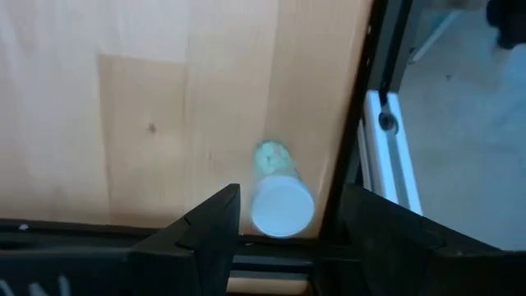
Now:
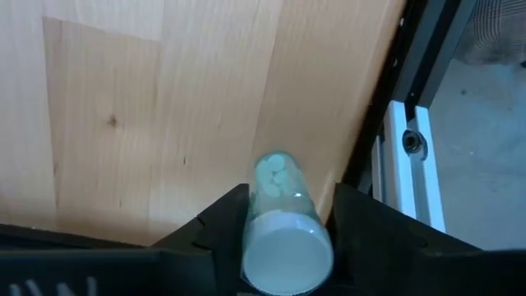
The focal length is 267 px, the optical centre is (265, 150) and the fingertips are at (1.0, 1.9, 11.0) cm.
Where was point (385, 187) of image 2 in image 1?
[370, 162]
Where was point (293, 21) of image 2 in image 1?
[287, 35]
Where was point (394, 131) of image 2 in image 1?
[371, 114]
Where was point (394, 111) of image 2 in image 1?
[371, 98]
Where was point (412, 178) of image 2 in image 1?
[389, 149]
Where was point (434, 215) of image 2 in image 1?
[407, 180]
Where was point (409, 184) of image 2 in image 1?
[386, 154]
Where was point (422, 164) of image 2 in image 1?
[395, 137]
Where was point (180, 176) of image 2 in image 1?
[207, 169]
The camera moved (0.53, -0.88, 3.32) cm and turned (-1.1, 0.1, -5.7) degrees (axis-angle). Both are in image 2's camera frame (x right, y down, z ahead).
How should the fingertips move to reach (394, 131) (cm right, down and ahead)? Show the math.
In image 1: (371, 114)
Lens distortion: small
With the camera's turn undone = (371, 114) rotated by (1.1, -0.1, 5.7) degrees = (374, 120)
Disparity in x = 374 - 394 = -20 px
Pixels from centre = 374 - 265 = 109 px
Depth = (focal length * move right - pixels from centre * move ahead) / disparity = (267 * 0.53 - 109 * 3.32) / (-20) = (141.51 - 361.88) / (-20) = -220.37 / (-20) = 11.0 cm
Right of the camera = (x - centre x) * depth / focal length = (394 - 265) * 11.0 / 267 = 5.3 cm
Down from the camera = (y - centre y) * depth / focal length = (131 - 150) * 11.0 / 267 = -0.8 cm
Offset = (right, down, depth) - fingertips = (5.3, -0.8, 11.0) - (1.0, 1.9, 11.0) = (4.3, -2.7, 0.0) cm
Between the fingers? no
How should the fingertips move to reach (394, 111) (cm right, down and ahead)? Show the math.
In image 1: (371, 98)
Lens distortion: small
With the camera's turn undone = (371, 98) rotated by (1.1, -0.1, 5.7) degrees = (376, 104)
Disparity in x = 376 - 394 = -18 px
Pixels from centre = 376 - 265 = 111 px
Depth = (focal length * move right - pixels from centre * move ahead) / disparity = (267 * 0.53 - 111 * 3.32) / (-18) = (141.51 - 368.52) / (-18) = -227.01 / (-18) = 12.6 cm
Right of the camera = (x - centre x) * depth / focal length = (394 - 265) * 12.6 / 267 = 6.1 cm
Down from the camera = (y - centre y) * depth / focal length = (111 - 150) * 12.6 / 267 = -1.8 cm
Offset = (right, down, depth) - fingertips = (6.1, -1.8, 12.6) - (1.0, 1.9, 11.0) = (5.1, -3.7, 1.6) cm
Between the fingers? no
